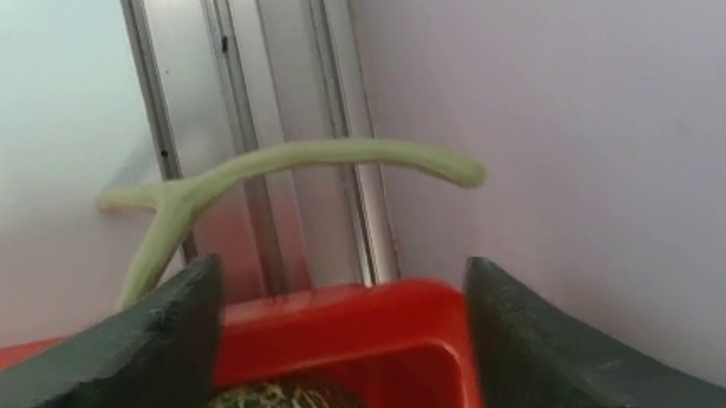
The red tray at 394,341 within 5 cm of the fingers' ends?
Answer:
yes
